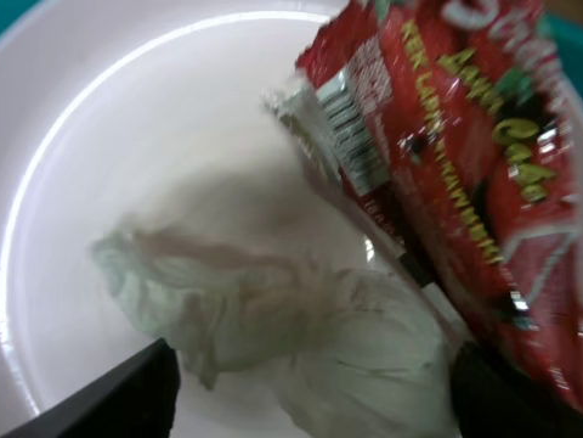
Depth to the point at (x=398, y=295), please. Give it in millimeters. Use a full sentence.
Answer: The camera is separated from the point at (x=398, y=295) by 103 millimeters.
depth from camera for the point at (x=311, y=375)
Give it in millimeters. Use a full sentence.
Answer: By my estimate, the point at (x=311, y=375) is 104 millimeters from the camera.
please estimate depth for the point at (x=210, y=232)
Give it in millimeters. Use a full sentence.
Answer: The scene depth at the point at (x=210, y=232) is 110 millimeters.
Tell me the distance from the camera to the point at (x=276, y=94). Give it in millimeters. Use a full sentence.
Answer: The camera is separated from the point at (x=276, y=94) by 110 millimeters.
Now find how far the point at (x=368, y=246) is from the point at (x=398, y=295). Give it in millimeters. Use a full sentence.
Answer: The distance of the point at (x=398, y=295) from the point at (x=368, y=246) is about 15 millimeters.
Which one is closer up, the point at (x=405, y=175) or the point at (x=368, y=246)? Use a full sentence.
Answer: Of the point at (x=368, y=246) and the point at (x=405, y=175), the one nearer the lens is the point at (x=405, y=175).
